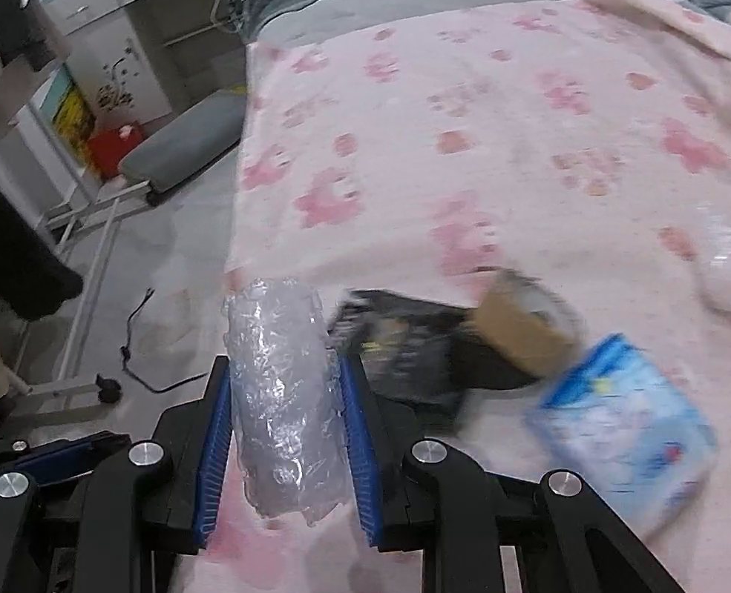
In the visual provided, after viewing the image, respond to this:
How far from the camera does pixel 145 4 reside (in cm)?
123.8

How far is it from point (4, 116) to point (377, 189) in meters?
1.055

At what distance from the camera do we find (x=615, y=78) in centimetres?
33.1

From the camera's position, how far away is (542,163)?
0.902 feet

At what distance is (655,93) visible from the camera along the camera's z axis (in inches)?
12.00

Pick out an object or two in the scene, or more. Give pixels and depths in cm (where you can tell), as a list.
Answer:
- bed [548,135]: 29.4 cm
- crumpled clear plastic roll [285,402]

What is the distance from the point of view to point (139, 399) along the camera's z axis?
75.4 centimetres

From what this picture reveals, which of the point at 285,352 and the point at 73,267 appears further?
the point at 73,267

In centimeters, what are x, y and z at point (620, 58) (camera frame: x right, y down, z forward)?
(26.4, -21.9, 35.4)

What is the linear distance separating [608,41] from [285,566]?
523 millimetres

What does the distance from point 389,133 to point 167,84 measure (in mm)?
1435

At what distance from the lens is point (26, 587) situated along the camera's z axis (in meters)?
0.044

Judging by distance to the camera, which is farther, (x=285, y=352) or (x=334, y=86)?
(x=334, y=86)

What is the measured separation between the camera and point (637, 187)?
243 mm

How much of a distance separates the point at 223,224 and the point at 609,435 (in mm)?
1032

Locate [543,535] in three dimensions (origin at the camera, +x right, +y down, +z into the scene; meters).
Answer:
(0.032, 0.042, 0.067)

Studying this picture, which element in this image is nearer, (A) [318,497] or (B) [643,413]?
(A) [318,497]

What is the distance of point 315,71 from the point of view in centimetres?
45.9
